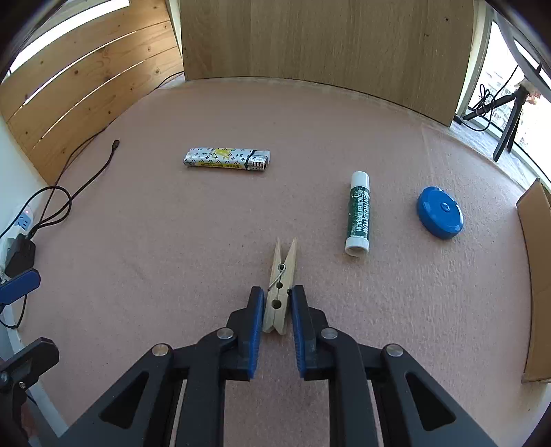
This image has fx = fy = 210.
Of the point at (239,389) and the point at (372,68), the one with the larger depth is the point at (372,68).
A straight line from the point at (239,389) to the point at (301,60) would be 43.3 cm long.
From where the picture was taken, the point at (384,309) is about 11.9 cm away.
